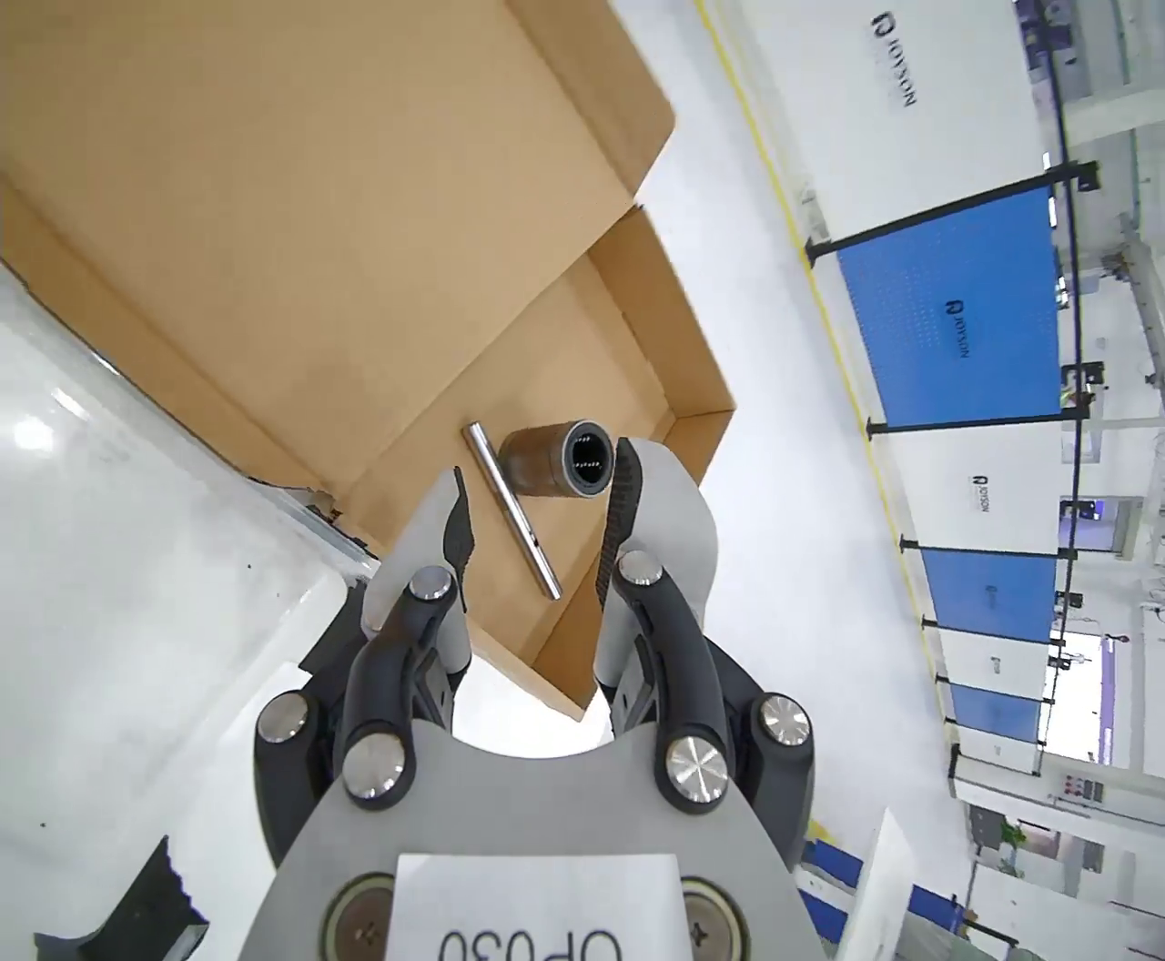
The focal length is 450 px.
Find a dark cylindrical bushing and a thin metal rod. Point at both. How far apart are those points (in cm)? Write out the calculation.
Dark cylindrical bushing: at (555, 459), depth ≈ 27.8 cm
Thin metal rod: at (512, 511), depth ≈ 31.3 cm
Offset in the image plane ≈ 4.7 cm
Depth offset = 31.3 − 27.8 = 3.5 cm
Straight-line distance = √(offset in the image plane² + depth offset²) = √(4.7² + 3.5²) = 5.9 cm
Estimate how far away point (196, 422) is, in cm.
13.7
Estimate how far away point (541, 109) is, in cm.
28.4
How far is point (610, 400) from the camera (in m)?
0.397
